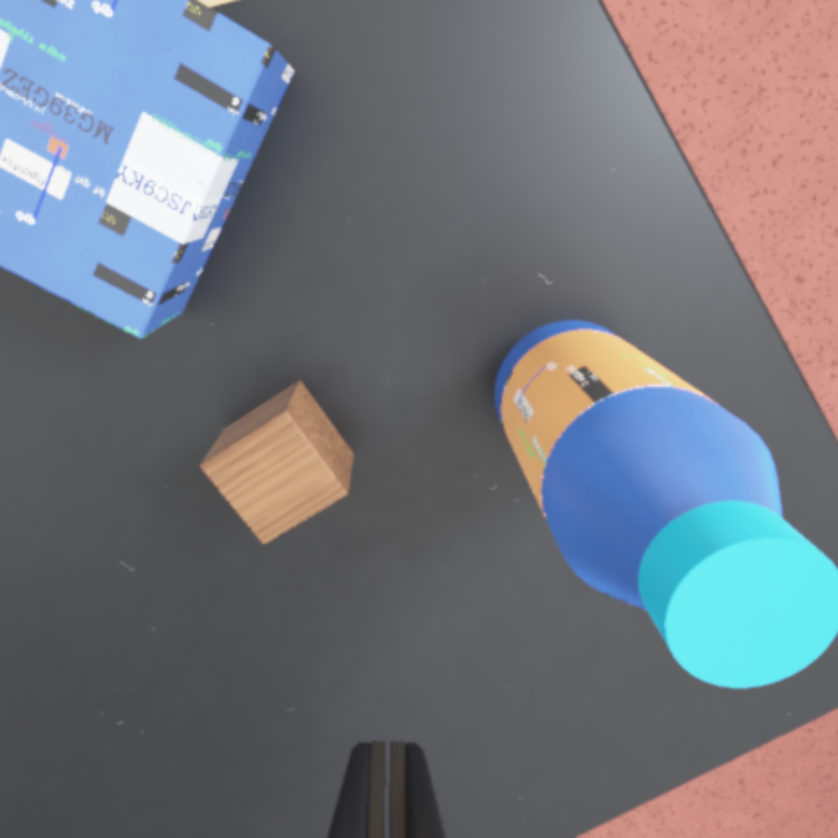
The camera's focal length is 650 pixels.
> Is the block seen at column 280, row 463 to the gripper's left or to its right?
Left.
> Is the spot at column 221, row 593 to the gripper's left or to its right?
Left.
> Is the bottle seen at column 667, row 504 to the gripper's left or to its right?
Right.
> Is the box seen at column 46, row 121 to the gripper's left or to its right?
Left.
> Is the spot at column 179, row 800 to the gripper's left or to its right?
Left.
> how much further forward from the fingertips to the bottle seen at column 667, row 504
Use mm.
36 mm.
